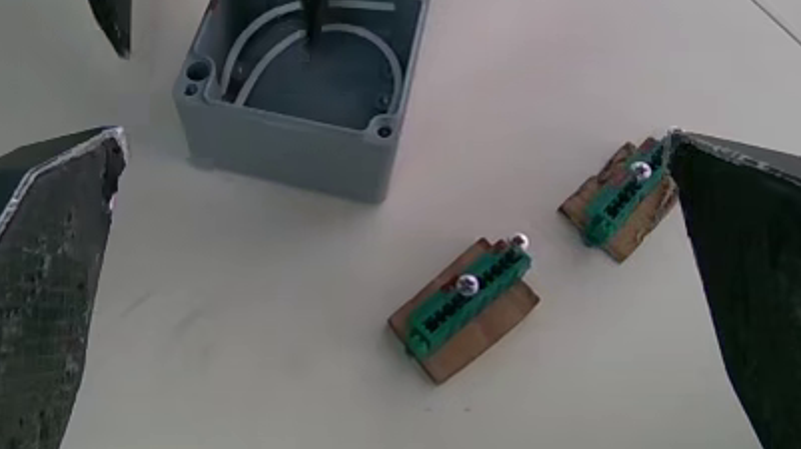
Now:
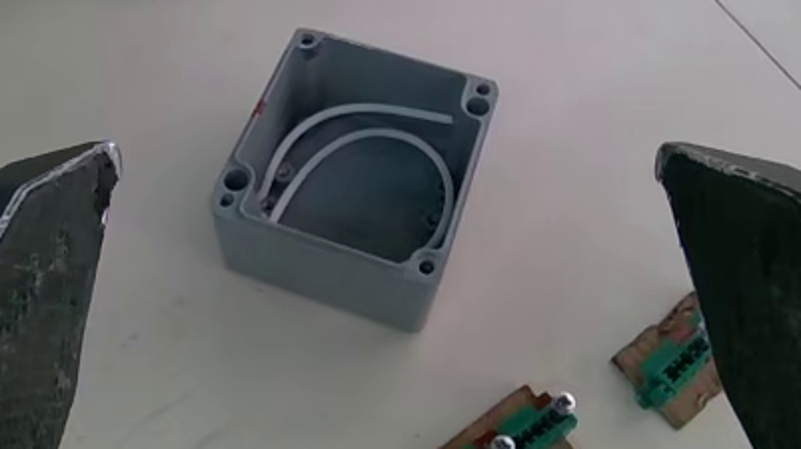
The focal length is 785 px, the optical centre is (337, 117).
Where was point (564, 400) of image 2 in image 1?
[518, 239]
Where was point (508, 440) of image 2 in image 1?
[471, 278]
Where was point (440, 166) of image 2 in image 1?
[386, 52]
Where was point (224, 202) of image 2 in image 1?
[188, 92]
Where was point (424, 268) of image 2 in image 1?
[382, 132]
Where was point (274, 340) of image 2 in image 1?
[245, 223]
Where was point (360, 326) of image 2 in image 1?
[324, 203]
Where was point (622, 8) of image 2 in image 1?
out of view
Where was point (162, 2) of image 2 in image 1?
out of view
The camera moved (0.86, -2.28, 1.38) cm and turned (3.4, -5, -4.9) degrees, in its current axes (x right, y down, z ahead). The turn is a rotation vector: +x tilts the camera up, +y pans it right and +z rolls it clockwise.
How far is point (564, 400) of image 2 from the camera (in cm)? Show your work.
Same point in image 1: (518, 239)
Lens distortion: small
Corrected for the turn = (518, 239) rotated by (-3.4, 5, 4.9) degrees = (581, 309)
Parallax in y = 309 − 400 = -91 px
Pixels from centre = 309 − 117 = 192 px
Depth = (focal length × move down − pixels from centre × move ahead) ÷ parallax = (785 × (-2.28) − 192 × 1.38) ÷ (-91) = (-1789.8 − 264.96) ÷ (-91) = -2054.76 ÷ (-91) = 22.6 cm
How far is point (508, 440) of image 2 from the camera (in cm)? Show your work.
Same point in image 1: (471, 278)
Lens distortion: small
Corrected for the turn = (471, 278) rotated by (-3.4, 5, 4.9) degrees = (528, 345)
Parallax in y = 345 − 440 = -95 px
Pixels from centre = 345 − 117 = 228 px
Depth = (focal length × move down − pixels from centre × move ahead) ÷ parallax = (785 × (-2.28) − 228 × 1.38) ÷ (-95) = (-1789.8 − 314.64) ÷ (-95) = -2104.44 ÷ (-95) = 22.2 cm
